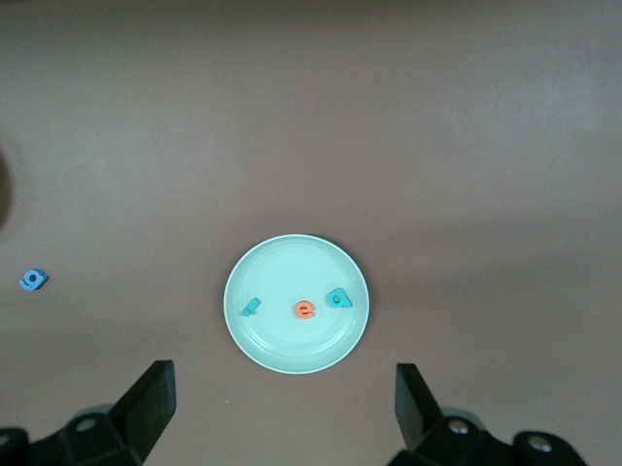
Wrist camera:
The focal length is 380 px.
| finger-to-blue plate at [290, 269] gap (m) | 0.363 |
